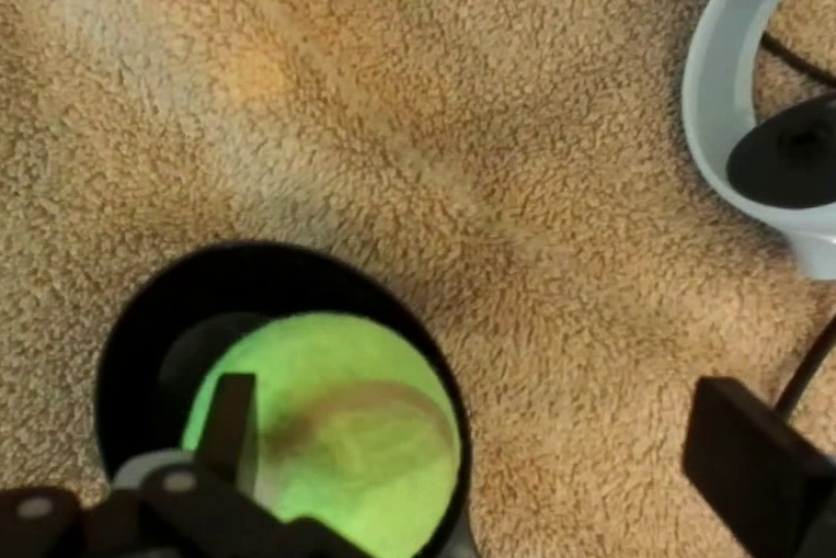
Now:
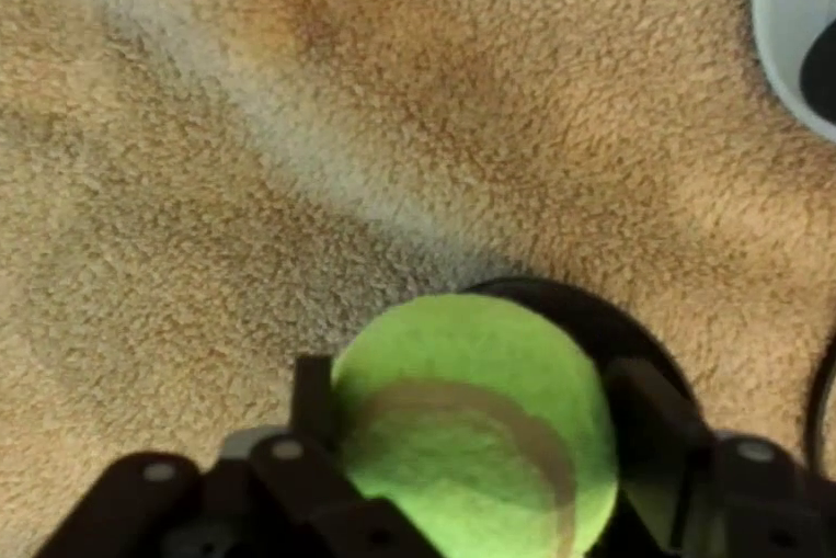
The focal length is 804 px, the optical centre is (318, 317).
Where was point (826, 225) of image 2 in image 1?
[755, 309]
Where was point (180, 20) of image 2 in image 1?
[169, 53]
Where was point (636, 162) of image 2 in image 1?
[587, 238]
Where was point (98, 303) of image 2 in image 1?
[37, 333]
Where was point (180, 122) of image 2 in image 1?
[152, 156]
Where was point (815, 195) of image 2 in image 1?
[744, 281]
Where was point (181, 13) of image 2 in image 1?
[171, 46]
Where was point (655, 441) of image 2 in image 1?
on the gripper
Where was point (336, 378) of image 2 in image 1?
moved
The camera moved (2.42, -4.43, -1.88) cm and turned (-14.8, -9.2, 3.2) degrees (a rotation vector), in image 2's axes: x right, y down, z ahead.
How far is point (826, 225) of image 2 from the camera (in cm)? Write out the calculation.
Same point in image 1: (755, 309)
Lens distortion: small
Without the rotation = (755, 309) rotated by (14.8, 9.2, -3.2) degrees = (958, 49)
Parallax in y = 49 - 225 = -176 px
Pixels from centre = 49 - 317 = -268 px
Depth = (focal length * move down - pixels from centre * move ahead) / parallax = (804 * (-4.43) - (-268) * (-1.88)) / (-176) = (-3561.72 - 503.84) / (-176) = -4065.56 / (-176) = 23.1 cm
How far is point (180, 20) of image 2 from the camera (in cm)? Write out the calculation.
Same point in image 1: (169, 53)
Lens distortion: small
Without the rotation = (169, 53) rotated by (14.8, 9.2, -3.2) degrees = (268, -190)
Parallax in y = -190 - 20 = -210 px
Pixels from centre = -190 - 317 = -507 px
Depth = (focal length * move down - pixels from centre * move ahead) / parallax = (804 * (-4.43) - (-507) * (-1.88)) / (-210) = (-3561.72 - 953.16) / (-210) = -4514.88 / (-210) = 21.5 cm
